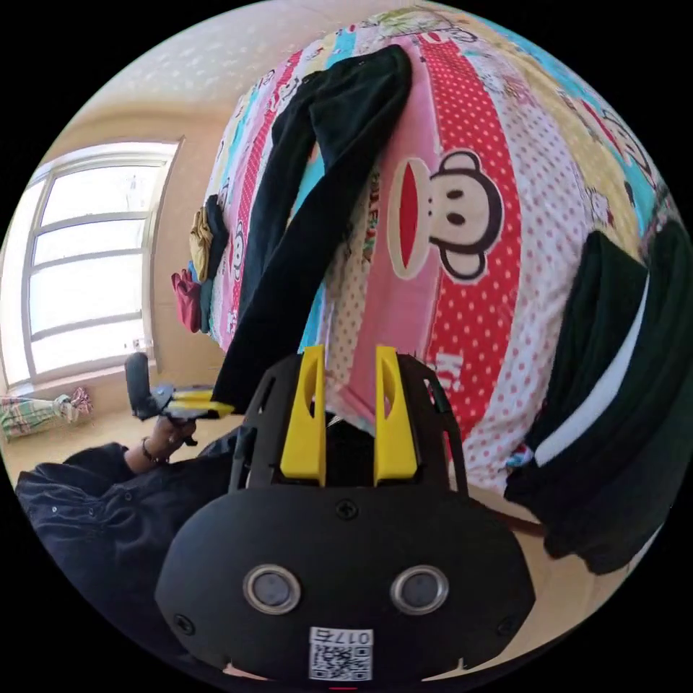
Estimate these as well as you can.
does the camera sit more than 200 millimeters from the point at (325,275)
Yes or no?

Yes.

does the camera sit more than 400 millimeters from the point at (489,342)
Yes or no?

No.

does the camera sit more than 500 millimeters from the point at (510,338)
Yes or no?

No.

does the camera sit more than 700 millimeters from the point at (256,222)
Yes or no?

No.

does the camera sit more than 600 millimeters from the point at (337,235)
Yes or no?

No.

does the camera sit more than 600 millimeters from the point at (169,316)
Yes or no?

Yes.

